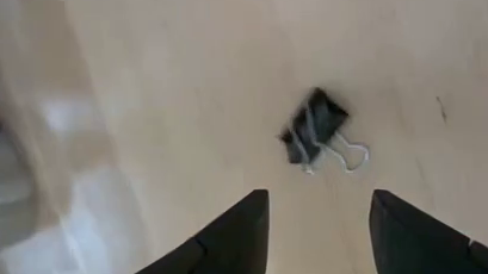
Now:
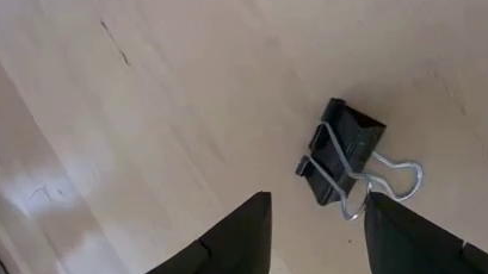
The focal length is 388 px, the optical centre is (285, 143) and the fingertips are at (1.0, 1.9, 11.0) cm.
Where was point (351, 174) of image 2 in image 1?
[317, 145]
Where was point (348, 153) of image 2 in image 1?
[318, 128]
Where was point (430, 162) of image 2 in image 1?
[376, 148]
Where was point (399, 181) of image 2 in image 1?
[351, 157]
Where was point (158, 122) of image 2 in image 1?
[180, 76]
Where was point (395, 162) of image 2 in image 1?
[351, 143]
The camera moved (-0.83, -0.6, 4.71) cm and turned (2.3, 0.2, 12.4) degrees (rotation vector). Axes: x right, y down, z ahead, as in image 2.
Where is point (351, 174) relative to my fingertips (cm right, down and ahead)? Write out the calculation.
In image 1: (317, 145)
Lens distortion: small
Corrected for the turn = (317, 145) rotated by (-2.3, -0.2, -12.4) degrees = (317, 154)
Parallax in x = 317 - 351 = -34 px
Pixels from centre = 317 - 285 = 32 px
Depth = (focal length * move right - pixels from centre * move ahead) / parallax = (388 * (-0.83) - 32 * 4.71) / (-34) = (-322.04 - 150.72) / (-34) = -472.76 / (-34) = 13.9 cm
Right of the camera = (x - centre x) * depth / focal length = (351 - 285) * 13.9 / 388 = 2.4 cm
Down from the camera = (y - centre y) * depth / focal length = (174 - 143) * 13.9 / 388 = 1.1 cm
From the fingertips = (right, down, depth) - fingertips = (2.4, 1.1, 13.9) - (1.0, 1.9, 11.0) = (1.4, -0.8, 2.9) cm
Between the fingers? no
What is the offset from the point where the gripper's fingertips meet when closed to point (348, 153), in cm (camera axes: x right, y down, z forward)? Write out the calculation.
In image 1: (318, 128)
Lens distortion: small
Corrected for the turn = (318, 128) rotated by (-2.3, -0.2, -12.4) degrees = (314, 137)
Parallax in x = 314 - 348 = -34 px
Pixels from centre = 314 - 285 = 29 px
Depth = (focal length * move right - pixels from centre * move ahead) / parallax = (388 * (-0.83) - 29 * 4.71) / (-34) = (-322.04 - 136.59) / (-34) = -458.63 / (-34) = 13.5 cm
Right of the camera = (x - centre x) * depth / focal length = (348 - 285) * 13.5 / 388 = 2.2 cm
Down from the camera = (y - centre y) * depth / focal length = (153 - 143) * 13.5 / 388 = 0.3 cm
From the fingertips = (right, down, depth) - fingertips = (2.2, 0.3, 13.5) - (1.0, 1.9, 11.0) = (1.2, -1.6, 2.5) cm
Between the fingers? no
